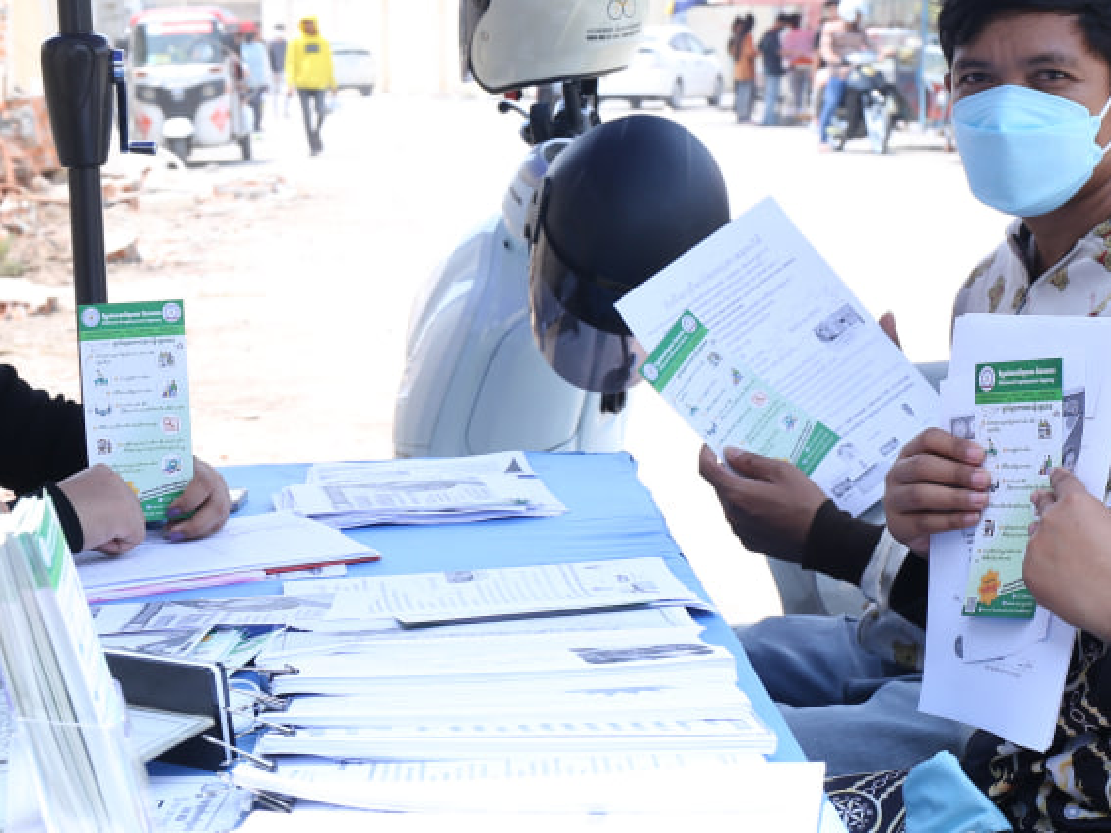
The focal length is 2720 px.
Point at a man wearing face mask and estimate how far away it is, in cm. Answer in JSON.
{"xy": [1054, 255], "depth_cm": 253.9}
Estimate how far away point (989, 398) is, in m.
1.959
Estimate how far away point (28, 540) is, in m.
1.541
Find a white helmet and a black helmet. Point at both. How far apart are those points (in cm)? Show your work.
White helmet: at (550, 0), depth ≈ 299.9 cm
Black helmet: at (613, 239), depth ≈ 257.1 cm
Gap across the image ≈ 29.3 cm
Depth gap = 299.9 − 257.1 = 42.8 cm
Distance = √(gap across the image² + depth gap²) = √(29.3² + 42.8²) = 51.9 cm
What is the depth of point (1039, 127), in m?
2.411
